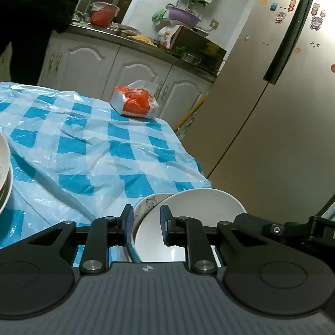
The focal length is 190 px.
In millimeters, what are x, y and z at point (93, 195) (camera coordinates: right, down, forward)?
(-91, 35, 222)

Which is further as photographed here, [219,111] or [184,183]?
[219,111]

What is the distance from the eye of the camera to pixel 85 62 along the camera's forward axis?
0.920 m

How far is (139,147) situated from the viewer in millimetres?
373

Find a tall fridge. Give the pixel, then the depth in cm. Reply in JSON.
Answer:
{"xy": [289, 103], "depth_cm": 53.1}

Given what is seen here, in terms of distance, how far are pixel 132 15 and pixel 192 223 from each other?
1668 millimetres

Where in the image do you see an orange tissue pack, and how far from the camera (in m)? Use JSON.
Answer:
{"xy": [135, 102], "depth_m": 0.460}

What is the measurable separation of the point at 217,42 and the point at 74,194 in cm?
177.3

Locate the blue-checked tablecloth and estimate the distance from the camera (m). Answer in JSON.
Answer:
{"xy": [88, 144], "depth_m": 0.303}

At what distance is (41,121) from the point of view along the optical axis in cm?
29.0

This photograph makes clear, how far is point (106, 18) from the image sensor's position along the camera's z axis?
3.474 ft

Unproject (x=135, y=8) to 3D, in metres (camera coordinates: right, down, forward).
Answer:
(-0.223, -1.285, 1.123)

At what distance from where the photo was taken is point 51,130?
0.283 metres

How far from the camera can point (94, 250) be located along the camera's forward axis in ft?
0.221

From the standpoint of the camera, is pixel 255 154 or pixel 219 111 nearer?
pixel 255 154

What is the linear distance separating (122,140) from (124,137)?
1.7 cm

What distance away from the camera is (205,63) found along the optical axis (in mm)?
1223

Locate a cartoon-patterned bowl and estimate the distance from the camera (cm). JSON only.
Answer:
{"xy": [150, 203], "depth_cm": 17.2}

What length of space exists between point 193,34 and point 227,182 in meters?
1.025

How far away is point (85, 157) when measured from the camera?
0.274 meters

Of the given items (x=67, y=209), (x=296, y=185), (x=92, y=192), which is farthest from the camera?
(x=296, y=185)
